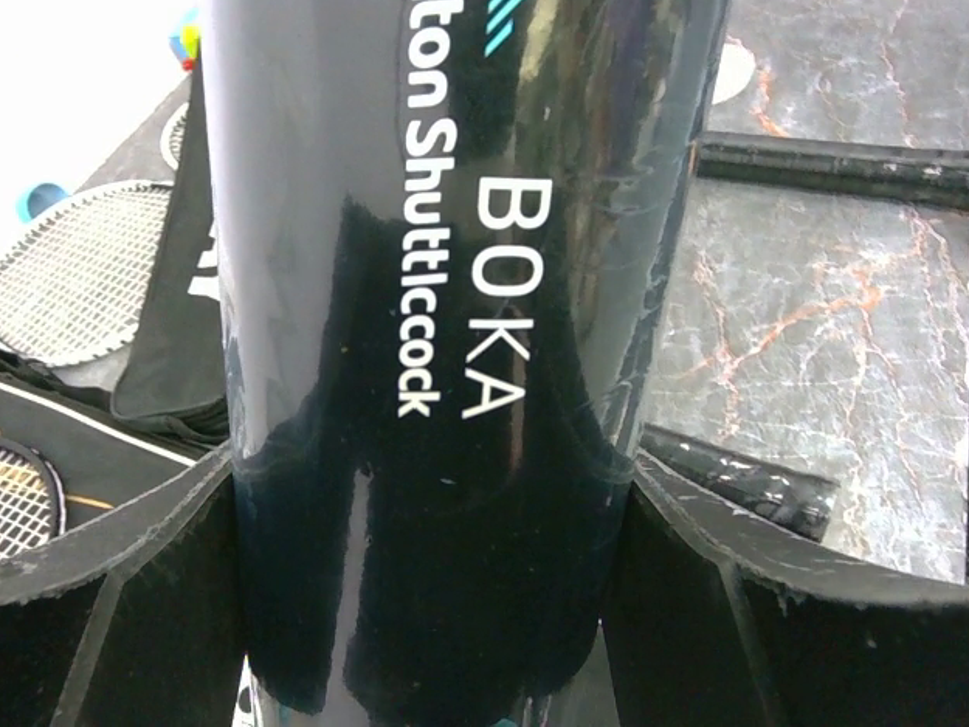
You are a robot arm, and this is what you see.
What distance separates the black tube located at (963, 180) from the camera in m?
0.330 meters.

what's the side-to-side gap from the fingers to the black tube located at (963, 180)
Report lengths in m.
Right 0.264 meters.

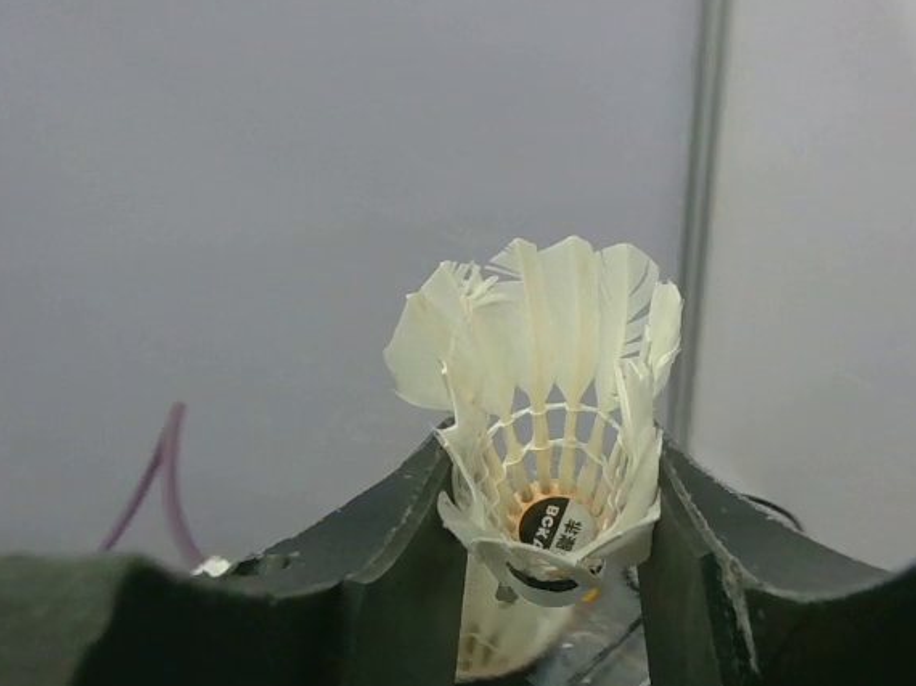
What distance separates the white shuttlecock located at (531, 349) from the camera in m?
0.168 meters.

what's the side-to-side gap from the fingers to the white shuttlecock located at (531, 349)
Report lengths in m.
Left 0.005 meters.

